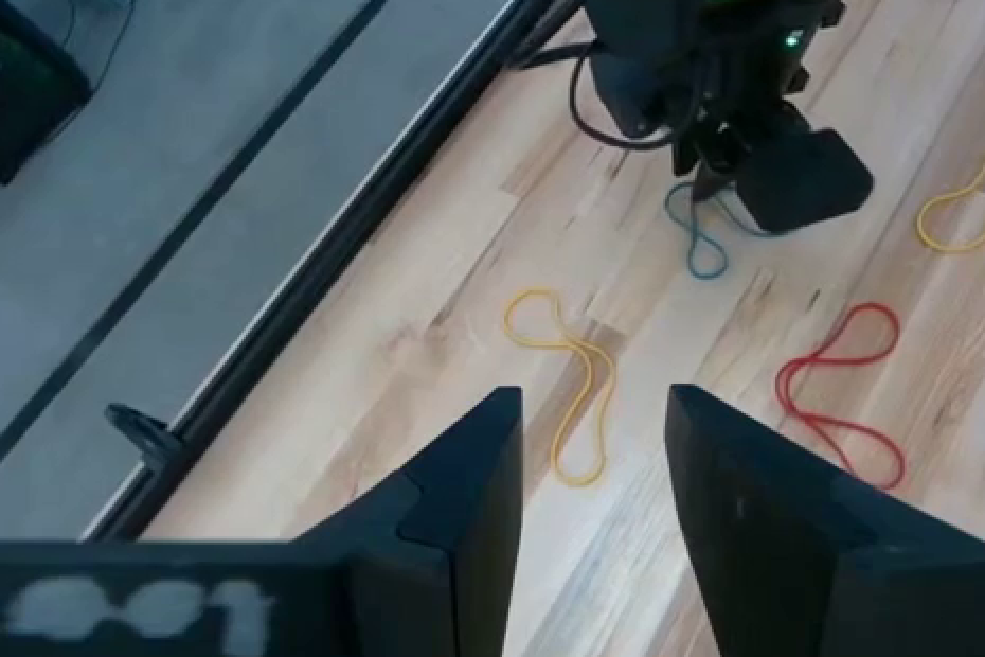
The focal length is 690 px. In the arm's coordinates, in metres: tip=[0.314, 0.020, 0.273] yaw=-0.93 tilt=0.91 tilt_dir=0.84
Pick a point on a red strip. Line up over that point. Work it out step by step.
Red strip: at (818, 420)
Spot straight below the gripper: (703, 613)
Gap right in the picture ≈ 0.073 m
Gap up in the picture ≈ 0.093 m
Picture right, in the arm's axes = (cos(yaw), sin(yaw)) = (cos(-0.93), sin(-0.93)) = (0.598, -0.802)
Picture up, in the arm's axes = (-sin(yaw), cos(yaw)) = (0.802, 0.598)
Move = gap right × picture right + gap up × picture up = 0.073 × (0.598, -0.802) + 0.093 × (0.802, 0.598) = (0.118, -0.003) m
Goal = tip + move = (0.314, 0.020) + (0.118, -0.003) = (0.432, 0.017) m
Distance to move = √(0.118² + (-0.003)²) = 0.118 m
Lined up before the move (within 0.02 m)? 0.118 ≥ 0.02, so no
